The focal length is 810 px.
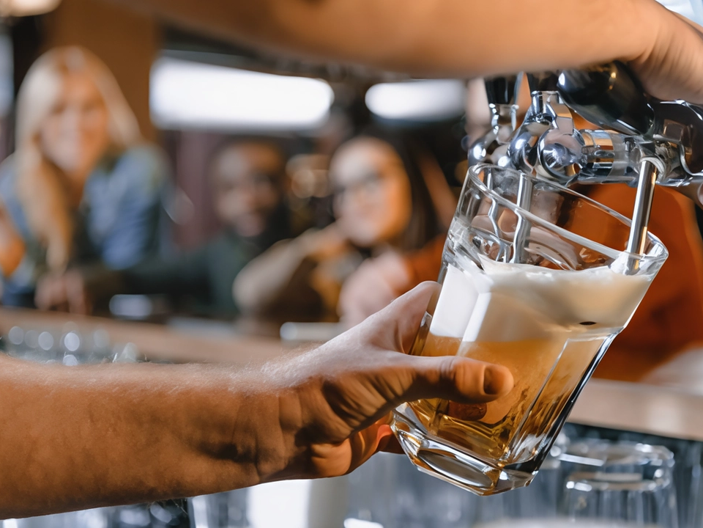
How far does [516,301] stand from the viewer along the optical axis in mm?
327

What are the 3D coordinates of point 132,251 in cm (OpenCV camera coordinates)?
(-88, -5, 333)

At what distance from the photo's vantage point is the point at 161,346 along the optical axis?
1.50 meters

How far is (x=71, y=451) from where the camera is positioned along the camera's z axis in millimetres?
483

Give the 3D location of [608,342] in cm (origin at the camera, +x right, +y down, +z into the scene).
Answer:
(11, 4, 36)

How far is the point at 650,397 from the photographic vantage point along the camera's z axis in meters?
0.73

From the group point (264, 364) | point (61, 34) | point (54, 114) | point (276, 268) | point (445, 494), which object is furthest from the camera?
point (61, 34)

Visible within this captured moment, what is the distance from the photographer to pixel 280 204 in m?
3.80

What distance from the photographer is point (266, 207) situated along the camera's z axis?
10.7 ft

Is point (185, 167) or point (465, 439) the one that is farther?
point (185, 167)

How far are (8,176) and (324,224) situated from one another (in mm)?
1425

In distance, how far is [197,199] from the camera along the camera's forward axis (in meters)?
4.36

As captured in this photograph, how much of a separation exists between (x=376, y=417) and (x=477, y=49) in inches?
8.0

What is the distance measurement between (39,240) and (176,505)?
8.74 feet

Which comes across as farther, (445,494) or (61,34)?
(61,34)

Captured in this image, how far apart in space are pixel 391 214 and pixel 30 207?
1.41 meters

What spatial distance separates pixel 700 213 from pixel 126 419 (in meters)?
2.47

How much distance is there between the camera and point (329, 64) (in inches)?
9.8

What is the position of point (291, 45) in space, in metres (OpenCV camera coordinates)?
(-0.02, -0.06, 0.22)

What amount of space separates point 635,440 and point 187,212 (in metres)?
3.77

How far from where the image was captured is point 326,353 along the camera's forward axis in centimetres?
41

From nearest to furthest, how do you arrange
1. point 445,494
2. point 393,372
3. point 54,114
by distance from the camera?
point 393,372 < point 445,494 < point 54,114

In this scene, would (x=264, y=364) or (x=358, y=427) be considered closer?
(x=358, y=427)
